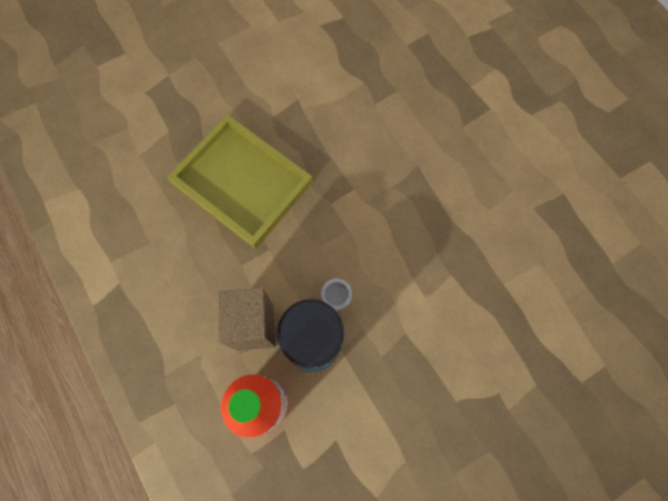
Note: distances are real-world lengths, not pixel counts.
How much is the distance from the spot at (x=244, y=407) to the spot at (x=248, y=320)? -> 96 mm.
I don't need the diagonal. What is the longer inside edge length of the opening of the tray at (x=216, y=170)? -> 141 mm.
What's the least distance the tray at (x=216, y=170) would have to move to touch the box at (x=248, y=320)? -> 77 mm.
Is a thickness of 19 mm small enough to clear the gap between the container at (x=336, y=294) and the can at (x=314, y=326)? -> No.
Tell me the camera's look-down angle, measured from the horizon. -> 75°.
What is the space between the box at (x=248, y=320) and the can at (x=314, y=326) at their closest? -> 12 mm.
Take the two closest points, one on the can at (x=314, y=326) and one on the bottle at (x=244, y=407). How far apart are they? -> 29 mm.
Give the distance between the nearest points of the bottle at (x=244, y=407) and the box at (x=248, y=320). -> 36 mm.
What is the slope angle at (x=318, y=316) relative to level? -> 0°.
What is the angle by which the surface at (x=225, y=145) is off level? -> 1°.
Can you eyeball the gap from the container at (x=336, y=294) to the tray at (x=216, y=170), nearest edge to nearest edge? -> 107 mm.
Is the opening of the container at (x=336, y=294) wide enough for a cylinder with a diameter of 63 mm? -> No.
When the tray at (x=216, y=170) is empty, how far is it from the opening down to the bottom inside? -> 15 mm.
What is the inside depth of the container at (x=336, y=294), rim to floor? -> 17 mm.
